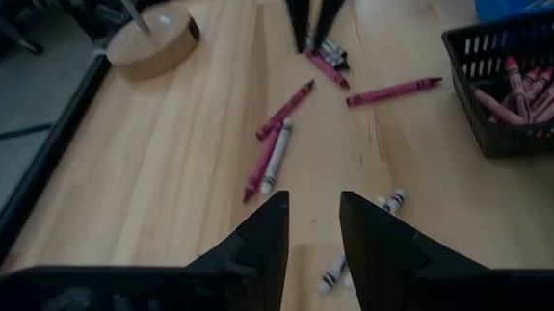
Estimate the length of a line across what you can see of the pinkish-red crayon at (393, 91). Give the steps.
Physical size ≈ 9.1 cm
Endpoints: (347, 102), (441, 80)
Size in the image = √((441 - 347)² + (102 - 80)²) = 97 px
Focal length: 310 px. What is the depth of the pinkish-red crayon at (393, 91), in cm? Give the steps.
Distance from the camera = focal length · physical size / size in the image = 310 · 9.1 / 97 = 29.1 cm
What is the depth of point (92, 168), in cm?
36.6
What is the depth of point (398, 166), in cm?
25.8
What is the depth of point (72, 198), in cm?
34.3
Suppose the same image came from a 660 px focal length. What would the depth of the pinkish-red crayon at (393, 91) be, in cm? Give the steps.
Distance from the camera = focal length · physical size / size in the image = 660 · 9.1 / 97 = 61.9 cm
